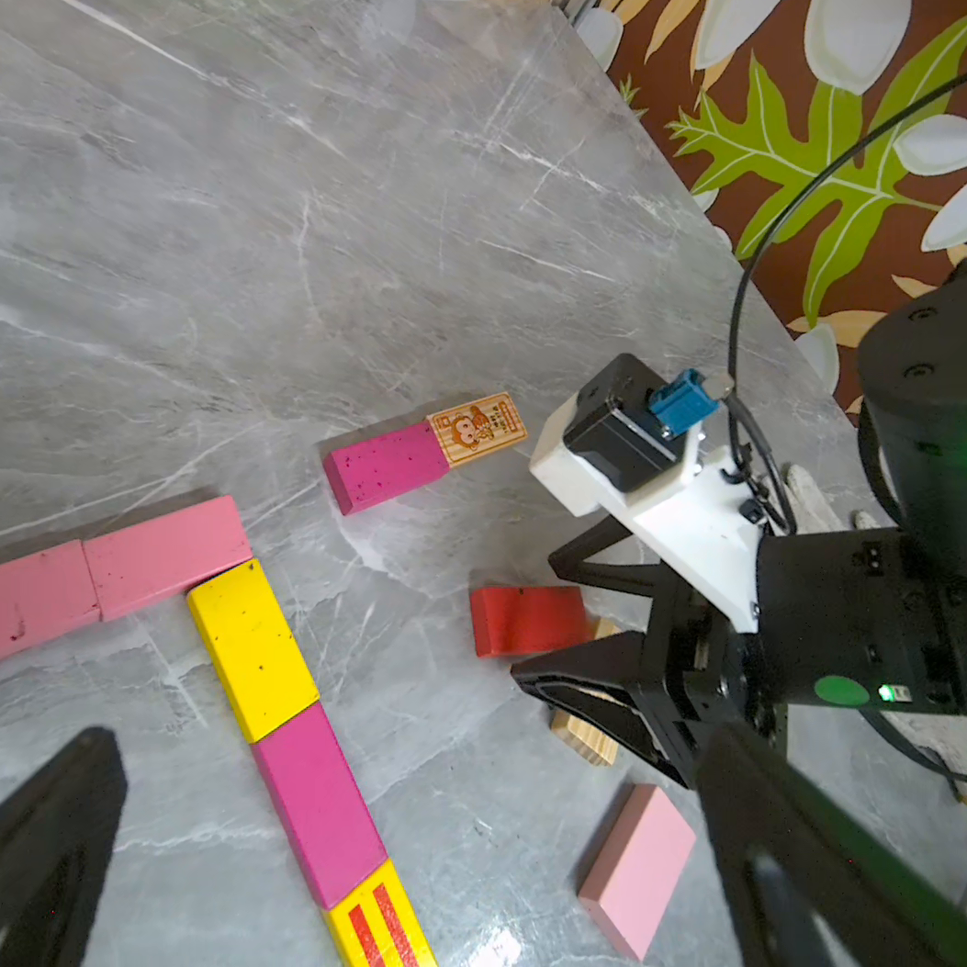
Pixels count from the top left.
Do you know how far the fingertips are from the magenta block located at (317, 805)?
About 17.0 cm

For the fingers to point straight at the striped yellow block located at (382, 923), how much horizontal and vertical travel is needed?
Left 1.0 cm, then down 17.3 cm

What's the remaining forward stroke to the striped yellow block located at (382, 923)?
About 6.2 cm

